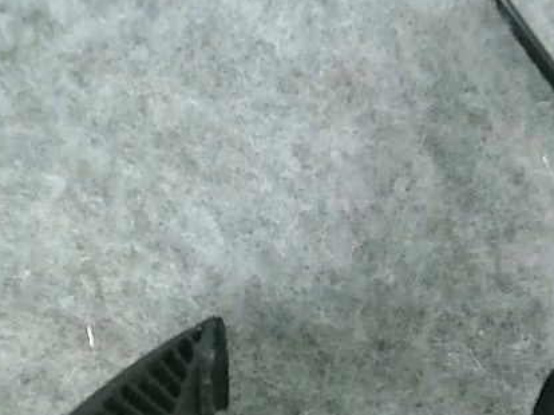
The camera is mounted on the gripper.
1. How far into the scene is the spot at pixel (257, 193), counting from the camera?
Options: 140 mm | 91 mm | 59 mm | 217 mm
140 mm
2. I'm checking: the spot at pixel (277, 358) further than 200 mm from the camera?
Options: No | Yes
No
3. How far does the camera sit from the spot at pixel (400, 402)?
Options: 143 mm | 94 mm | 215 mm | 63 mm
143 mm
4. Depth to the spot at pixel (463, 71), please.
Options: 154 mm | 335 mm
154 mm
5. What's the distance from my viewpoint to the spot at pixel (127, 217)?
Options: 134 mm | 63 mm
134 mm
